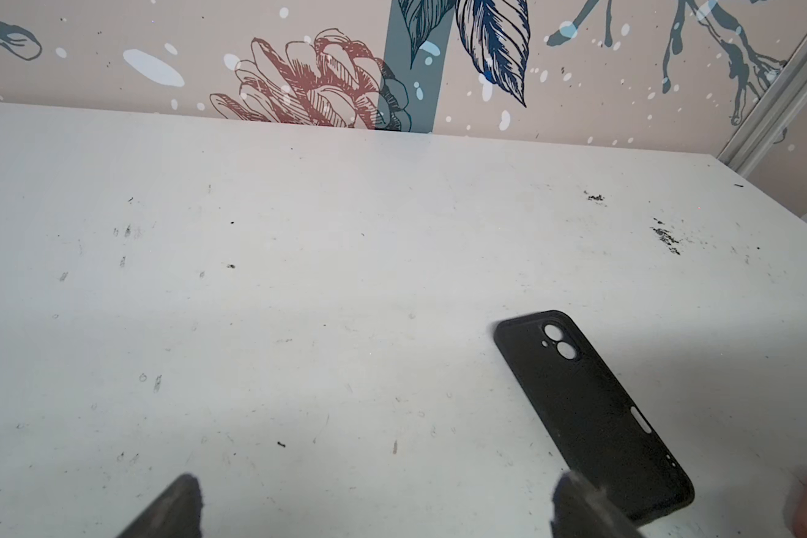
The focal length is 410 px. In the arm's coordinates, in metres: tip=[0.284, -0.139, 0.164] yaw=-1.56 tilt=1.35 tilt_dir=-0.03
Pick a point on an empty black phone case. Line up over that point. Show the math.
Empty black phone case: at (593, 414)
Where the gripper would land: below the picture
Error right in the picture ≈ 0.193 m
Error up in the picture ≈ 0.123 m
Picture right, in the arm's axes = (cos(yaw), sin(yaw)) = (cos(-1.56), sin(-1.56)) = (0.011, -1.000)
Picture up, in the arm's axes = (-sin(yaw), cos(yaw)) = (1.000, 0.011)
Move = error right × picture right + error up × picture up = 0.193 × (0.011, -1.000) + 0.123 × (1.000, 0.011) = (0.125, -0.192) m
New position = tip + move = (0.284, -0.139) + (0.125, -0.192) = (0.409, -0.331) m
Distance to move = √(0.125² + (-0.192)²) = 0.229 m
Lined up already (within 0.02 m)? 0.229 ≥ 0.02, so no
